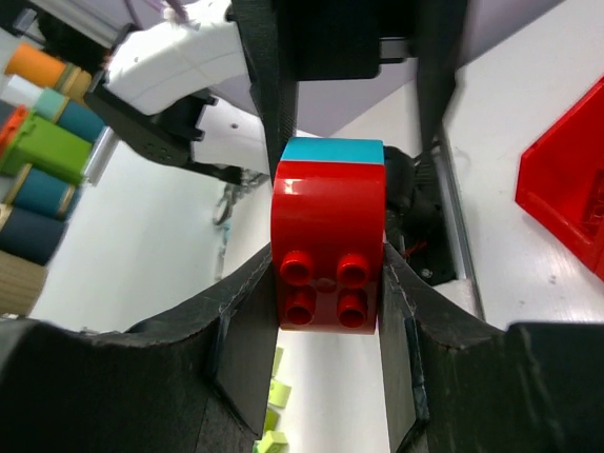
Q1. Which direction, left or right, would a camera pan that heads toward the red tray seen at (597, 176)?
A1. right

Q2. To keep the part of the red tray seen at (597, 176) in the shot while discarding one half, left or right, which half goes?
A2. left

